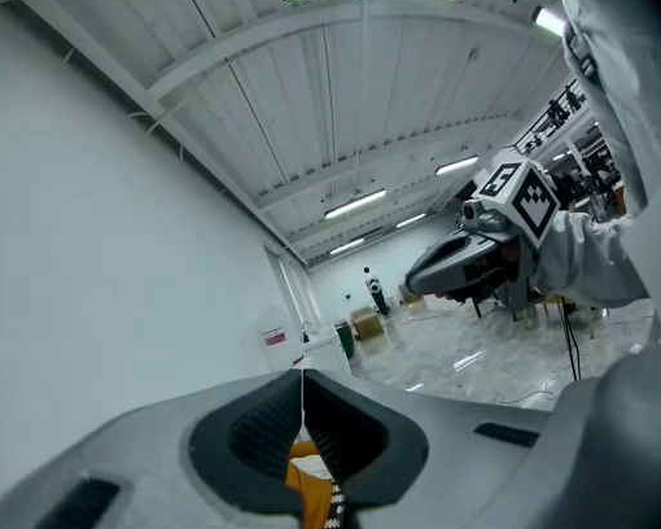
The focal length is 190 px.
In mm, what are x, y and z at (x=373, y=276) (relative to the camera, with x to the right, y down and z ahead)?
(1075, 299, 4858)

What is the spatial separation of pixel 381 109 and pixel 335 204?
76.81 inches

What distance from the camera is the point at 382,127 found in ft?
7.211

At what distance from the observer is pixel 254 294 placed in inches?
65.85

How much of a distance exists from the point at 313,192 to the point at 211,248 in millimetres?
2072

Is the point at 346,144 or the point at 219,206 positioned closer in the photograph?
the point at 219,206

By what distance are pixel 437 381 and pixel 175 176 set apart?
2900 millimetres

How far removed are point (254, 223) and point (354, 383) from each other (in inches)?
118.28

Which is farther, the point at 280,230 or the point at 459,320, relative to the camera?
the point at 280,230

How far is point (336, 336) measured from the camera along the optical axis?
2.297 meters

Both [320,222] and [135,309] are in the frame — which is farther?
[320,222]

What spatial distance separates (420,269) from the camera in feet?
0.824

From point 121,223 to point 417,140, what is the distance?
3.343 meters

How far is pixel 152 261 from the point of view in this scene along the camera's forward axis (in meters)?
0.658

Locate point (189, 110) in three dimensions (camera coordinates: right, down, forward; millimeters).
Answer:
(-995, -1188, 1025)

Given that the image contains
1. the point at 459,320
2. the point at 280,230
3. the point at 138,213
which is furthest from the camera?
the point at 280,230

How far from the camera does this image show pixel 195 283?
0.918 meters

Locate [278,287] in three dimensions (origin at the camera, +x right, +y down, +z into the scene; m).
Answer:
(-0.707, 0.308, 2.568)

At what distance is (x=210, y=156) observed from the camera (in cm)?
133.2

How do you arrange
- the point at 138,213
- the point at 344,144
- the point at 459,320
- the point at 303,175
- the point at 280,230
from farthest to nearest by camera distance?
the point at 280,230 > the point at 459,320 > the point at 303,175 > the point at 344,144 > the point at 138,213

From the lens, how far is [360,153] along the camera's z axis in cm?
251.3

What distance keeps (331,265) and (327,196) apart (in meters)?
2.003

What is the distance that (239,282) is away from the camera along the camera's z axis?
1.482 metres
